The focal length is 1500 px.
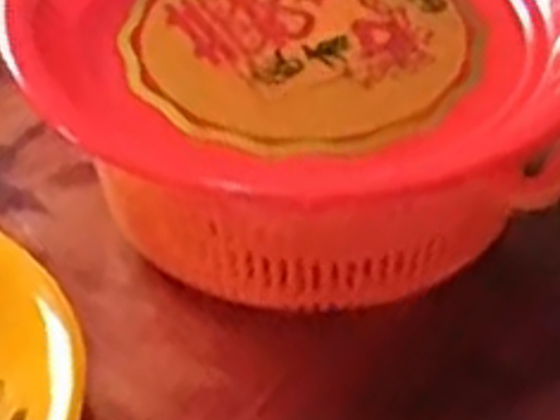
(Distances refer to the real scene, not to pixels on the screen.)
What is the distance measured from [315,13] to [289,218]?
12.2cm

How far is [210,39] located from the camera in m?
0.653

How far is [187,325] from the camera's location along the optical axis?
618 mm

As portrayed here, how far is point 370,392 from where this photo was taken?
1.899 feet

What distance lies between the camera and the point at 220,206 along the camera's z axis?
0.578 metres

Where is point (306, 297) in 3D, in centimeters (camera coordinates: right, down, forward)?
(1.1, 3.5, 61.1)

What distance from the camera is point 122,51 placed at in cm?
65.3

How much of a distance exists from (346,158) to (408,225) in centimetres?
3.6

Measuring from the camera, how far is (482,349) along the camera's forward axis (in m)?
0.594

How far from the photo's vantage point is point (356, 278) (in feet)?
1.976

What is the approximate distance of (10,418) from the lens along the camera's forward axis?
0.561m

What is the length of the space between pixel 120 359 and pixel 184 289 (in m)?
0.045

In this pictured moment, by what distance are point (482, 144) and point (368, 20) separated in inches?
3.85

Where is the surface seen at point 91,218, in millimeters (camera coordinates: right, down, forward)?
(-83, 4, 673)

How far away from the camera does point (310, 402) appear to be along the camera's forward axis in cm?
57.5

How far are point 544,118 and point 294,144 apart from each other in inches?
3.93

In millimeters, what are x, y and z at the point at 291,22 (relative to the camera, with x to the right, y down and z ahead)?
(5, -82, 659)
